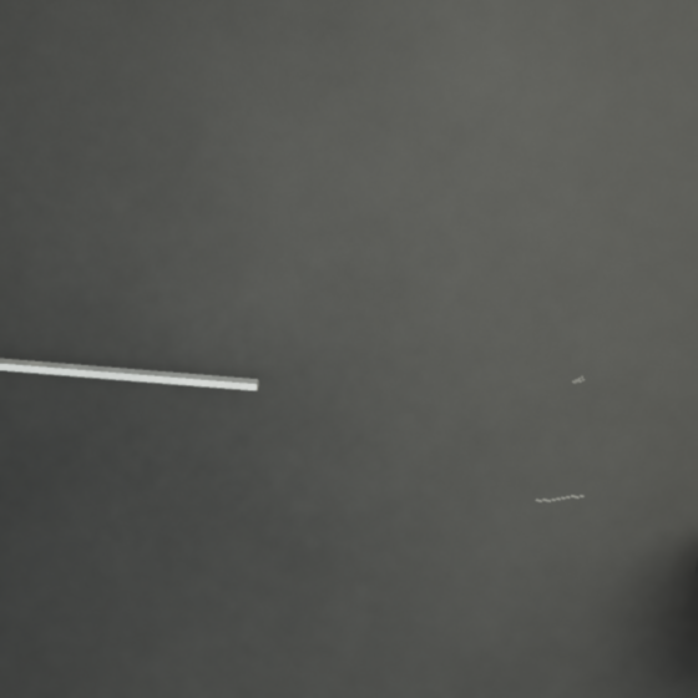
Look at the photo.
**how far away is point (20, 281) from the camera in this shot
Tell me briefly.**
The depth is 16.9 cm.

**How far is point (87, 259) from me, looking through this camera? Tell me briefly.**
Close to 16.7 cm.

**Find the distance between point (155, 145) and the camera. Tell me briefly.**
Somewhere near 15.9 cm.

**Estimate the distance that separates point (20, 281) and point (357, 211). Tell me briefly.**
About 9.4 cm, straight-line.

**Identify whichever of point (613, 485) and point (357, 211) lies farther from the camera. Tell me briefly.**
Probably point (613, 485).

